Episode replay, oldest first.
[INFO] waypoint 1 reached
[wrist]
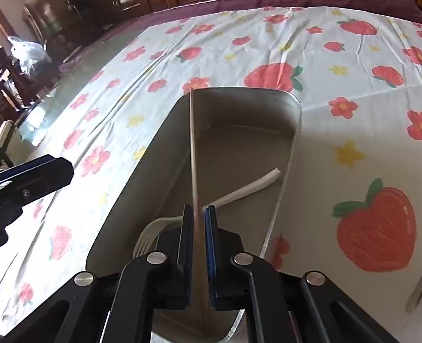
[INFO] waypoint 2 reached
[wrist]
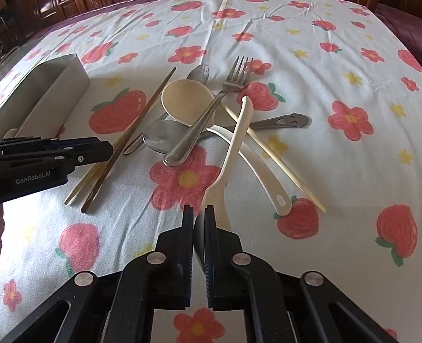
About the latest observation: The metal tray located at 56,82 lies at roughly 23.8 cm from the camera.
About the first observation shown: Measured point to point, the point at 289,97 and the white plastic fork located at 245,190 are 8.8 cm apart.
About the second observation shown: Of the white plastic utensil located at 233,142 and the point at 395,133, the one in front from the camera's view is the white plastic utensil located at 233,142.
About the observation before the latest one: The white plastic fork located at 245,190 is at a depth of 19.7 cm.
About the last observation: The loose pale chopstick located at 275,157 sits 19.7 cm from the camera.
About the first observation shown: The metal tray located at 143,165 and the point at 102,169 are 12.6 cm apart.
